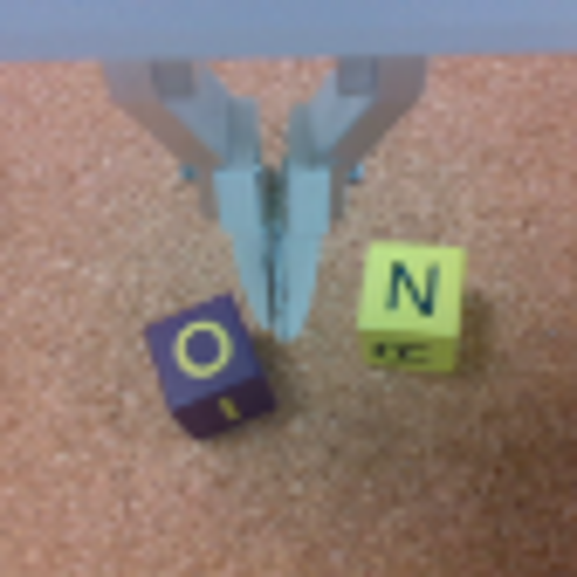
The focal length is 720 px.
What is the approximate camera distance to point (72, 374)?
29.5 centimetres

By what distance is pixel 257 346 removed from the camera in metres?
0.29

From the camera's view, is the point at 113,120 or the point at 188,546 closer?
the point at 188,546

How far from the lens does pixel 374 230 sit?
0.31 m

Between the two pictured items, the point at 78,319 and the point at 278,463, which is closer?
the point at 278,463

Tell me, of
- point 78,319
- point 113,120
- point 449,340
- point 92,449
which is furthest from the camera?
point 113,120

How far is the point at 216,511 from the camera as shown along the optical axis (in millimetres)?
260

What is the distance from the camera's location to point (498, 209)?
303mm

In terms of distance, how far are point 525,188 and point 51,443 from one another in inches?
8.59

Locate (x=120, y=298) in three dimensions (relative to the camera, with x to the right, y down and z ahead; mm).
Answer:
(-75, 4, 309)

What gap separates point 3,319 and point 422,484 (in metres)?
0.19

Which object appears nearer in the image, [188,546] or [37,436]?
[188,546]

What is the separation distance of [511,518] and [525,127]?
0.17 metres

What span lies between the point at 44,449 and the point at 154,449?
0.04m

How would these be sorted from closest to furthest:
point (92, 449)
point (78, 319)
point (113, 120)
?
point (92, 449) < point (78, 319) < point (113, 120)

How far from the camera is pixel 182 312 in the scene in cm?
26.2

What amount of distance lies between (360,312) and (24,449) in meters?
0.14

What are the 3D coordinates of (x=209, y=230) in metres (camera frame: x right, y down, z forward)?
(-0.038, -0.026, 0.319)

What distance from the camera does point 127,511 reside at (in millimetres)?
265

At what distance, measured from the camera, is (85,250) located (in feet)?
1.06

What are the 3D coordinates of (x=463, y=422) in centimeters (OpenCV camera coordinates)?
(6.1, 4.8, 26.3)

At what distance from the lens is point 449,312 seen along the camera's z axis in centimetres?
24.7
